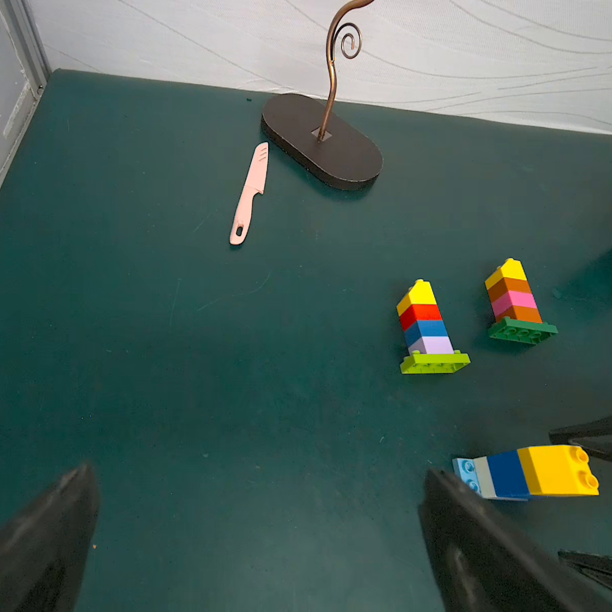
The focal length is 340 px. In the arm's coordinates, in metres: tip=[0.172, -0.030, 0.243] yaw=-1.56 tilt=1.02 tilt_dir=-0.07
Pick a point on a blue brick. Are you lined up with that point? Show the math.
Blue brick: at (505, 464)
Where the gripper would land if lowered vertically: (225, 510)
Gap right in the picture ≈ 0.238 m
Gap up in the picture ≈ 0.032 m
Picture right, in the arm's axes = (cos(yaw), sin(yaw)) = (cos(-1.56), sin(-1.56)) = (0.011, -1.000)
Picture up, in the arm's axes = (-sin(yaw), cos(yaw)) = (1.000, 0.011)
Move = gap right · picture right + gap up · picture up = 0.238 · (0.011, -1.000) + 0.032 · (1.000, 0.011) = (0.035, -0.238) m
Target = tip + move = (0.172, -0.030) + (0.035, -0.238) = (0.207, -0.268) m
Distance to move = √(0.035² + (-0.238)²) = 0.241 m
Lined up (within 0.02 m)? 0.241 ≥ 0.02, so no
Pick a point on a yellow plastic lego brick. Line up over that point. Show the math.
Yellow plastic lego brick: at (556, 466)
Where the gripper would land if lowered vertically: (225, 510)
Gap right in the picture ≈ 0.249 m
Gap up in the picture ≈ 0.026 m
Picture right, in the arm's axes = (cos(yaw), sin(yaw)) = (cos(-1.56), sin(-1.56)) = (0.011, -1.000)
Picture up, in the arm's axes = (-sin(yaw), cos(yaw)) = (1.000, 0.011)
Move = gap right · picture right + gap up · picture up = 0.249 · (0.011, -1.000) + 0.026 · (1.000, 0.011) = (0.029, -0.249) m
Target = tip + move = (0.172, -0.030) + (0.029, -0.249) = (0.201, -0.279) m
Distance to move = √(0.029² + (-0.249)²) = 0.251 m
Lined up already (within 0.02 m)? 0.251 ≥ 0.02, so no
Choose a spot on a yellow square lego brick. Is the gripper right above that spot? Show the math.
Yellow square lego brick: at (420, 291)
Where the gripper would land if lowered vertically: (225, 510)
Gap right in the picture ≈ 0.214 m
Gap up in the picture ≈ 0.207 m
Picture right, in the arm's axes = (cos(yaw), sin(yaw)) = (cos(-1.56), sin(-1.56)) = (0.011, -1.000)
Picture up, in the arm's axes = (-sin(yaw), cos(yaw)) = (1.000, 0.011)
Move = gap right · picture right + gap up · picture up = 0.214 · (0.011, -1.000) + 0.207 · (1.000, 0.011) = (0.209, -0.212) m
Target = tip + move = (0.172, -0.030) + (0.209, -0.212) = (0.381, -0.242) m
Distance to move = √(0.209² + (-0.212)²) = 0.298 m
Lined up (within 0.02 m)? 0.298 ≥ 0.02, so no
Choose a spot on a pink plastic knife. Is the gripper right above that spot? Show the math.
Pink plastic knife: at (253, 187)
Where the gripper would land if lowered vertically: (225, 510)
Gap right in the picture ≈ 0.020 m
Gap up in the picture ≈ 0.371 m
Picture right, in the arm's axes = (cos(yaw), sin(yaw)) = (cos(-1.56), sin(-1.56)) = (0.011, -1.000)
Picture up, in the arm's axes = (-sin(yaw), cos(yaw)) = (1.000, 0.011)
Move = gap right · picture right + gap up · picture up = 0.020 · (0.011, -1.000) + 0.371 · (1.000, 0.011) = (0.371, -0.016) m
Target = tip + move = (0.172, -0.030) + (0.371, -0.016) = (0.543, -0.046) m
Distance to move = √(0.371² + (-0.016)²) = 0.371 m
Lined up (within 0.02 m)? 0.371 ≥ 0.02, so no
